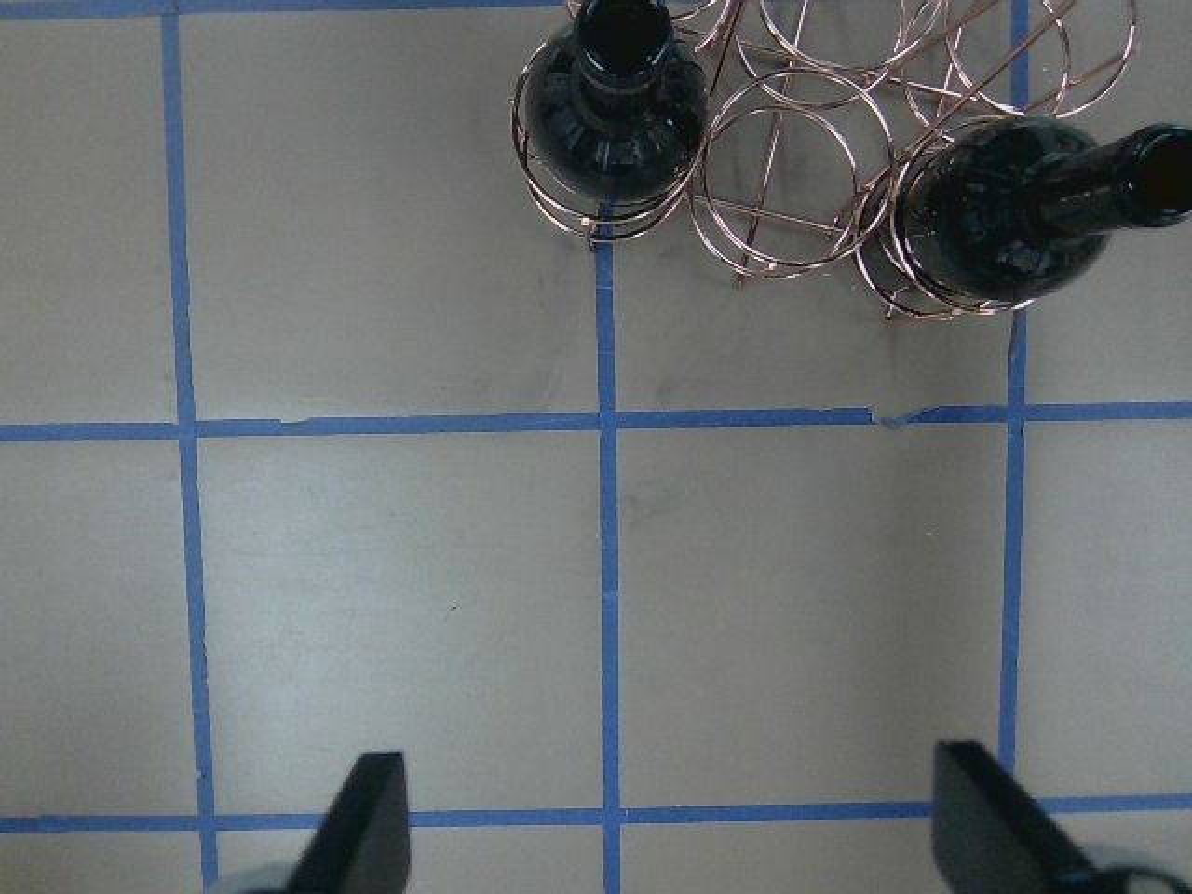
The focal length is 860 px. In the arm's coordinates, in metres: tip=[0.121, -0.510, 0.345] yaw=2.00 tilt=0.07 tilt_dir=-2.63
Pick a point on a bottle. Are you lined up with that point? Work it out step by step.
Bottle: at (615, 88)
Where the gripper would land: (626, 531)
Error right in the picture ≈ -0.006 m
Error up in the picture ≈ 0.159 m
Picture right, in the arm's axes = (cos(yaw), sin(yaw)) = (cos(2.00), sin(2.00)) = (-0.416, 0.909)
Picture up, in the arm's axes = (-sin(yaw), cos(yaw)) = (-0.909, -0.416)
Move = error right × picture right + error up × picture up = -0.006 × (-0.416, 0.909) + 0.159 × (-0.909, -0.416) = (-0.142, -0.072) m
New position = tip + move = (0.121, -0.510) + (-0.142, -0.072) = (-0.021, -0.582) m
Length of the move = √((-0.142)² + (-0.072)²) = 0.159 m
Lined up (within 0.02 m)? 0.159 ≥ 0.02, so no
